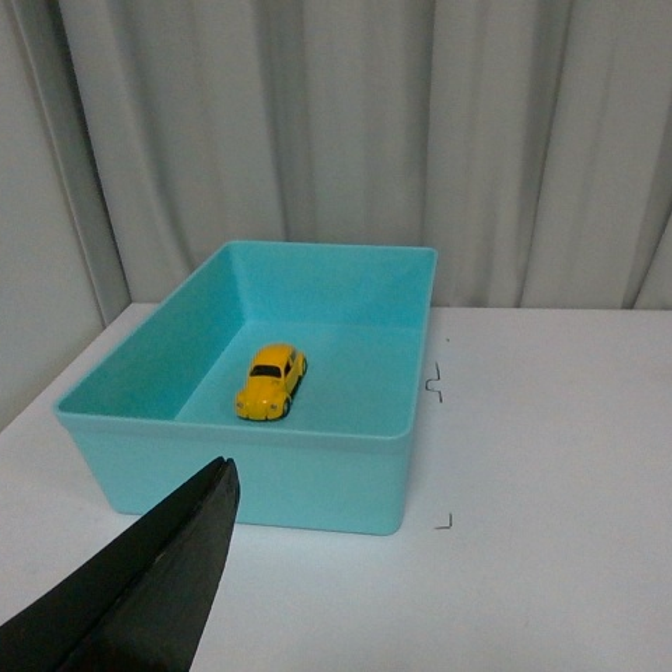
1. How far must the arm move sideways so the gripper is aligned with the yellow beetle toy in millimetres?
Close to 124 millimeters to the left.
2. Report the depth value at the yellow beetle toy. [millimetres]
About 490 millimeters from the camera.
